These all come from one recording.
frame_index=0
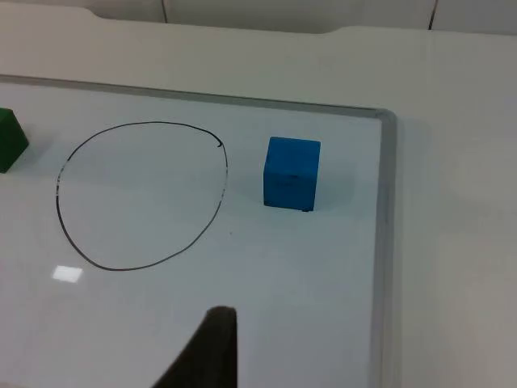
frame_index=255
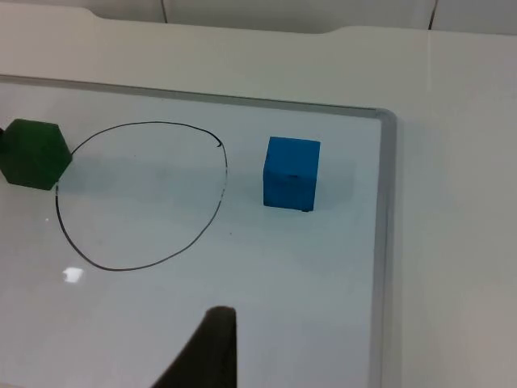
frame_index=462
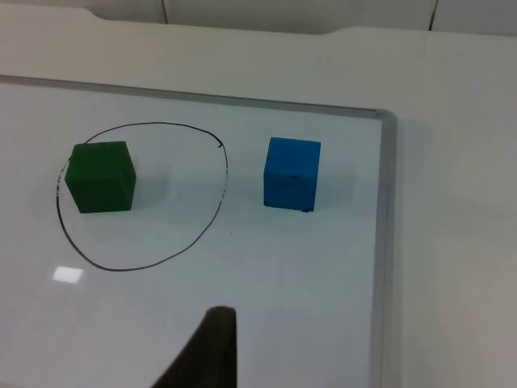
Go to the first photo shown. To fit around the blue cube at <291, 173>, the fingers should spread 5 cm.
